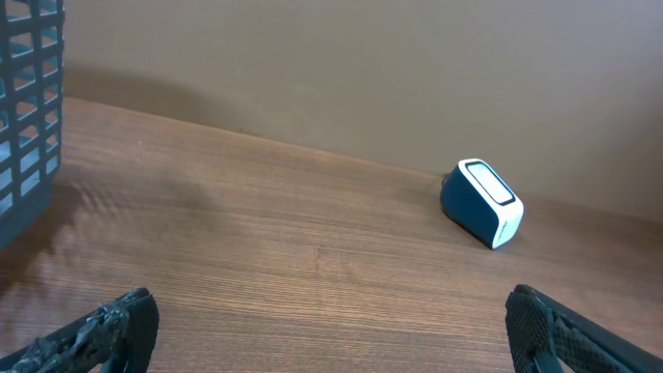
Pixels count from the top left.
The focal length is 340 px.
### Distance from the jaw tips to the white barcode scanner along the approach axis? Use a full sentence.
In the gripper's forward direction, the gap from the tips to the white barcode scanner measures 35.2 centimetres.

### Is the white barcode scanner left or right of the gripper, and by how much? Use a full sentence.
Seen from the wrist camera, the white barcode scanner is offset from the fingertips by 21.4 centimetres right.

